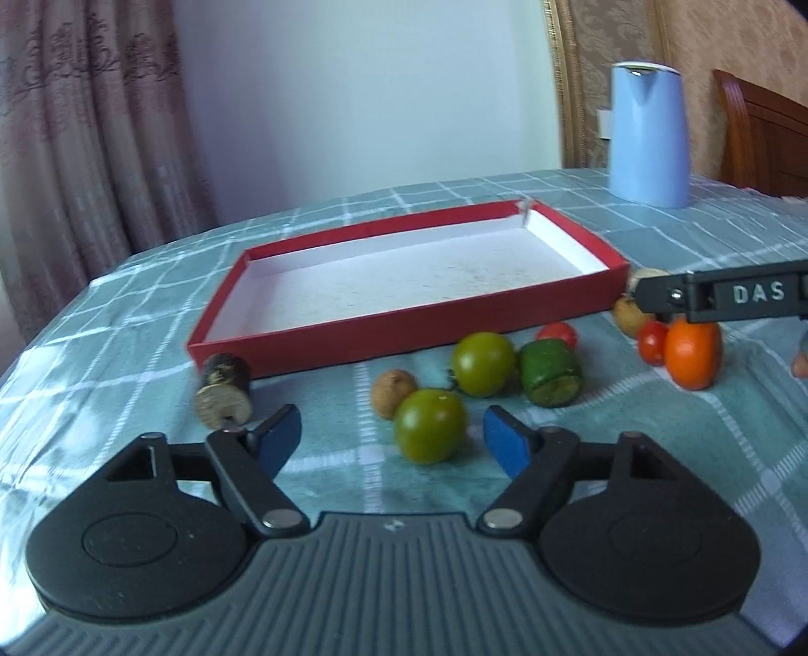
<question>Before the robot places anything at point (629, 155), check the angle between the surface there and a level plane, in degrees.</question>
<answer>85 degrees.</answer>
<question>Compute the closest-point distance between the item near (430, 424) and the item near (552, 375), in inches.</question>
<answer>1.5 inches.</answer>
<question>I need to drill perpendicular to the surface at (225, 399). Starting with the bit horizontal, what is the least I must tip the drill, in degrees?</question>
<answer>3 degrees.</answer>
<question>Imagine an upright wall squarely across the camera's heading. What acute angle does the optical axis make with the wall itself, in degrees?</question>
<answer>57 degrees.</answer>
